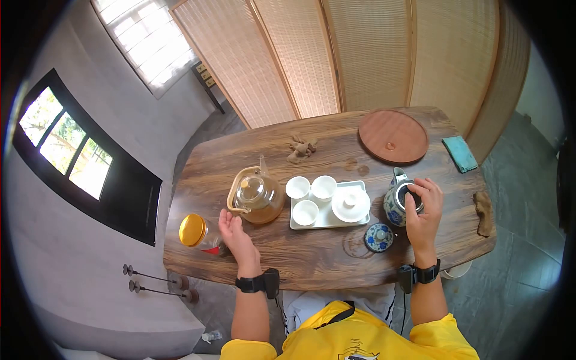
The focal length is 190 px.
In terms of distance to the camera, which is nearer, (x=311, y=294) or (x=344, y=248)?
(x=344, y=248)

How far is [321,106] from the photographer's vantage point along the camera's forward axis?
1.177 m

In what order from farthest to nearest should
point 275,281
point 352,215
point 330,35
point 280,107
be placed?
point 280,107 > point 330,35 > point 352,215 > point 275,281

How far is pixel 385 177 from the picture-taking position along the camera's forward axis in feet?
1.583

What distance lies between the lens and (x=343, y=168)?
21.15 inches

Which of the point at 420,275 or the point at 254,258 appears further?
the point at 254,258

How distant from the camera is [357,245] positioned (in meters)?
0.423

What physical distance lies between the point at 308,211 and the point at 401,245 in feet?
0.830

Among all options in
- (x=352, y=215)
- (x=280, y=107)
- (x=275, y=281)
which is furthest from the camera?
(x=280, y=107)

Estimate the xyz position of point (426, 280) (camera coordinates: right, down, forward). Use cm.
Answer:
(27.7, 19.0, 25.9)

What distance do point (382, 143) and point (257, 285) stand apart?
529 millimetres

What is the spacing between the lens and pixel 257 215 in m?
0.478

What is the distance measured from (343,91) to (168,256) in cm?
116.0

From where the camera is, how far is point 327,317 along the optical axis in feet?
1.444

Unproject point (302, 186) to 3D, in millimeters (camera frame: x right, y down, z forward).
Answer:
(34, 0, 486)

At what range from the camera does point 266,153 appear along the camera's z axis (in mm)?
652

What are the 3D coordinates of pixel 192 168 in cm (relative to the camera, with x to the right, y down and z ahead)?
(-43.2, -8.4, 74.0)

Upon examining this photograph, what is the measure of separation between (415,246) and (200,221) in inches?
18.30

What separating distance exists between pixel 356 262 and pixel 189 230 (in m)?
0.410

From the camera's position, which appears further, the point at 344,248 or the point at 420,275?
the point at 344,248

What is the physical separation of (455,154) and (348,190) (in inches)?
16.45

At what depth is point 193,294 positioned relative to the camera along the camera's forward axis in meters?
1.160

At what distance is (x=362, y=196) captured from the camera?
411 millimetres
